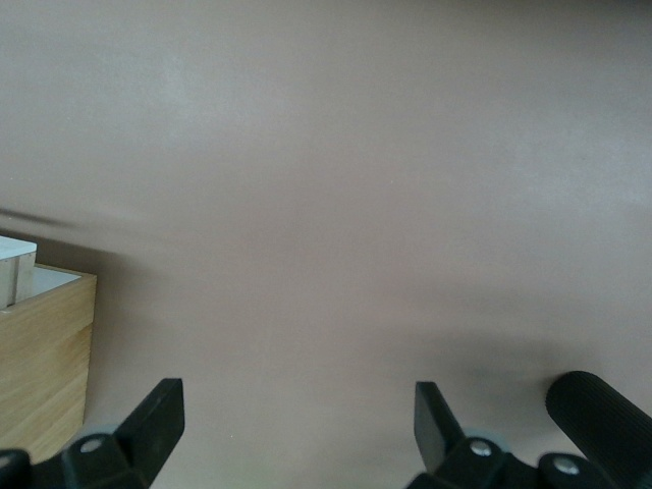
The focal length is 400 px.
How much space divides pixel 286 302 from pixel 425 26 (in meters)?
0.419

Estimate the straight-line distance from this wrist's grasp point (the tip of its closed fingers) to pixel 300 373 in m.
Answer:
0.463

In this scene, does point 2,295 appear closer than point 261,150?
Yes

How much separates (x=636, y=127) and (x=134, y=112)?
679mm

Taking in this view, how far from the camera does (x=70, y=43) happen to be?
519 millimetres

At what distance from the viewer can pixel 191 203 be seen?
557mm

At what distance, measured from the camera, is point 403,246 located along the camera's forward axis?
0.563m

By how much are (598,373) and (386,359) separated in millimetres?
326

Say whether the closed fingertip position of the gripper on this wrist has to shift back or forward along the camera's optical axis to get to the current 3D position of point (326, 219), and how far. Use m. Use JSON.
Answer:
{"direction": "forward", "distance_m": 0.394}

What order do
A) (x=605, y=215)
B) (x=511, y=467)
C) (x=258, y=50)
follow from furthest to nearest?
(x=605, y=215)
(x=258, y=50)
(x=511, y=467)

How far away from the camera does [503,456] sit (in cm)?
10.1

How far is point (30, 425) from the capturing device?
49.4 cm

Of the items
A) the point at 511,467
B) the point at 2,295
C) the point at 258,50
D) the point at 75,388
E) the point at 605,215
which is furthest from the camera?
the point at 75,388

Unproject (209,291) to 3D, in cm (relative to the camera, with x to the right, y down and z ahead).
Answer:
(-17.6, 6.8, 58.2)

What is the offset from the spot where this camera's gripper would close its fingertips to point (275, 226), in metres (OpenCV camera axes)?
(-0.065, -0.087, 0.398)

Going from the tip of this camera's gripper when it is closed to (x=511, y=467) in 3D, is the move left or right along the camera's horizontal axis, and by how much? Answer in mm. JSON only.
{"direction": "right", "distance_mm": 59}

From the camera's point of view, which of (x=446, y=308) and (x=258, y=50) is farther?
(x=446, y=308)

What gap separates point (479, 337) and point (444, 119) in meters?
0.321

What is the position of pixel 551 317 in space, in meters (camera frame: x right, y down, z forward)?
(0.331, 0.106, 0.581)

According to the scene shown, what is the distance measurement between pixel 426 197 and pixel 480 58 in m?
0.192

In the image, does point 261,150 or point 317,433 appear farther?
point 317,433

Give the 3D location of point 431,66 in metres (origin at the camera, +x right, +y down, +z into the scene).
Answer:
(0.135, -0.236, 0.516)

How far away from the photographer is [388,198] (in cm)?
55.1

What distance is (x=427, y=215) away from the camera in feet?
1.819

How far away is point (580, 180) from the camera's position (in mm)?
541

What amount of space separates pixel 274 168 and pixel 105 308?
0.333 meters

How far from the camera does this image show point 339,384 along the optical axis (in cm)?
60.8
